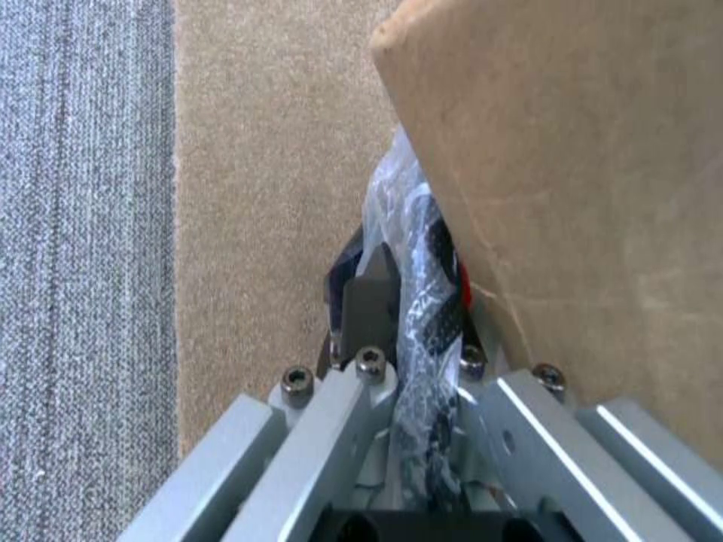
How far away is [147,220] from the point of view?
370 millimetres

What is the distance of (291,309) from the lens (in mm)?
388

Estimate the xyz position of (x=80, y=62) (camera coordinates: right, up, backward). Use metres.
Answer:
(-0.292, 0.164, -0.378)

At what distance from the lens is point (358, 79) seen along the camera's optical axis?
1.524 ft

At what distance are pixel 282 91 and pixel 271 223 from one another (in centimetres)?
12.5

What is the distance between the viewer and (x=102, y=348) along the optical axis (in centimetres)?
34.0

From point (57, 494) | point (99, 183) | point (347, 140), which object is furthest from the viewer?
point (347, 140)

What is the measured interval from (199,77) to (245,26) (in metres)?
0.07

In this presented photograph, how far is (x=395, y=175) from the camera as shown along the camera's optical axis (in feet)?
0.48

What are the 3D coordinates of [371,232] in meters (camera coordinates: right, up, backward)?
(0.005, 0.012, -0.153)

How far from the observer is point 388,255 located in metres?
0.13

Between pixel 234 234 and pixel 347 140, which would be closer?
pixel 234 234

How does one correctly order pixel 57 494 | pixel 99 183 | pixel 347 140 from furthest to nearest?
pixel 347 140
pixel 99 183
pixel 57 494

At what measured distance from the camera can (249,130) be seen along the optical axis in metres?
0.41

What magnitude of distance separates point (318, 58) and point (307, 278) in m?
0.21

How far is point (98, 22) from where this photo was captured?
0.39m

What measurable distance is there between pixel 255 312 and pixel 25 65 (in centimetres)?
29.3

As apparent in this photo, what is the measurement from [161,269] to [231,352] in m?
0.10

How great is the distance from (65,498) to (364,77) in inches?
17.65

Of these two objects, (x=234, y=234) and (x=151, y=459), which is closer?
(x=151, y=459)

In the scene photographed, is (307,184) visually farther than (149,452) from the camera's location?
Yes

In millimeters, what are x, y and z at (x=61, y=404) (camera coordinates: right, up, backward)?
(-267, -89, -323)

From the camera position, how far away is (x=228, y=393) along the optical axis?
14.03 inches
